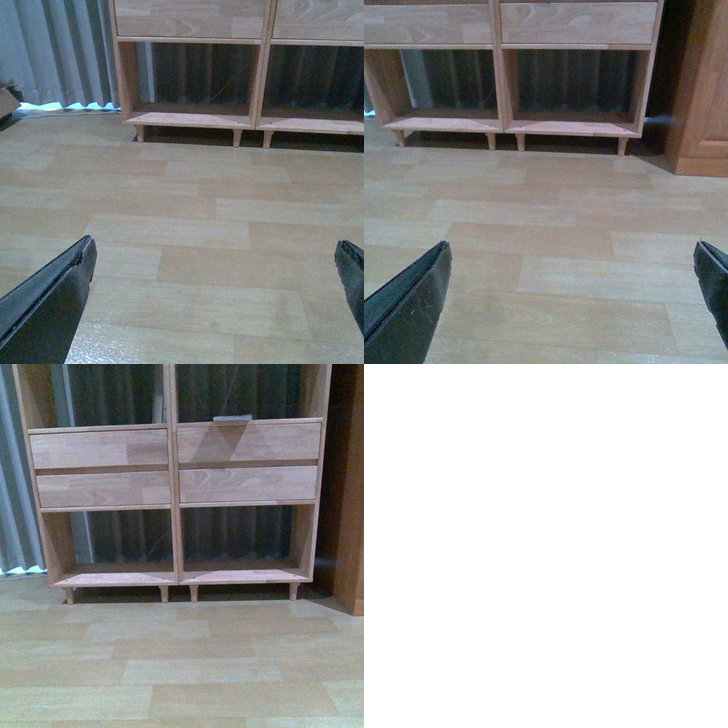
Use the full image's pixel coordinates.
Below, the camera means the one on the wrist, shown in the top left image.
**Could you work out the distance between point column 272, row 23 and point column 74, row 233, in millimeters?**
1008

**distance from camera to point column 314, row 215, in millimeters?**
946

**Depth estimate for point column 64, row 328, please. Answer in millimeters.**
82

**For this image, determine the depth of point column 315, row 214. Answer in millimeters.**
946

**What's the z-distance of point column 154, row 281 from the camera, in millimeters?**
726

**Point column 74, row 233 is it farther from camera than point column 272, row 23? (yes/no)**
No

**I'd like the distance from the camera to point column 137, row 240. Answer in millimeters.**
851

